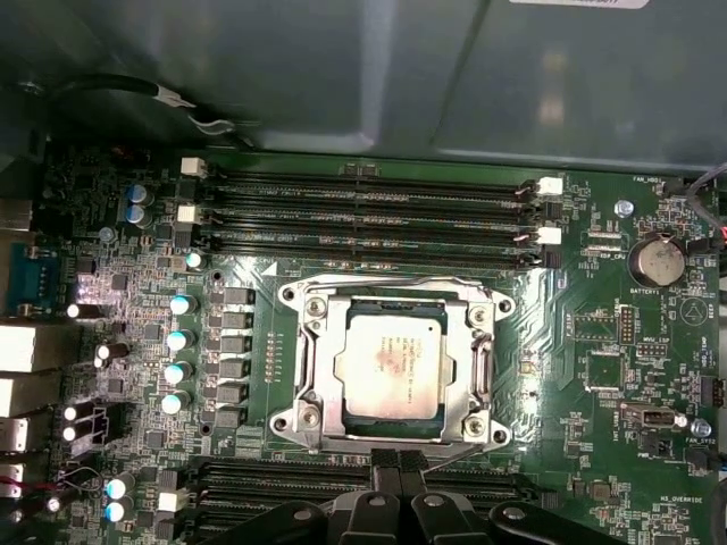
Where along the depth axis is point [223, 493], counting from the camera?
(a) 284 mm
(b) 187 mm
(b)
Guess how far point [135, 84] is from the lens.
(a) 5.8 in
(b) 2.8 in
(a)
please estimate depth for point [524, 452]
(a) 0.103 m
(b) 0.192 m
(b)
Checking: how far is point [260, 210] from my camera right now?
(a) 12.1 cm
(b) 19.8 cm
(b)
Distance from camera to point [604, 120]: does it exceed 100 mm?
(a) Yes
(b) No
(a)
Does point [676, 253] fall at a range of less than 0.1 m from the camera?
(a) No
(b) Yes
(a)
